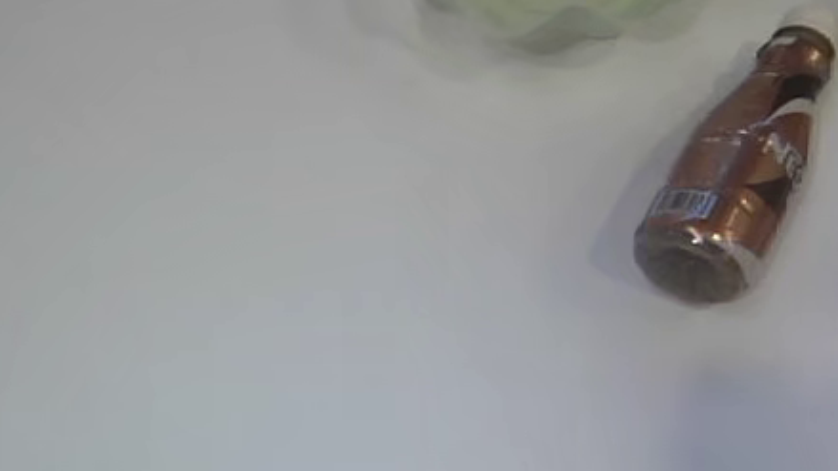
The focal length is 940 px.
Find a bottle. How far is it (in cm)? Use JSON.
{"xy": [707, 235], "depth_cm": 42.0}
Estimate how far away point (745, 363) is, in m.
0.451
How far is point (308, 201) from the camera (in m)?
0.540
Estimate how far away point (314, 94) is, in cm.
57.2
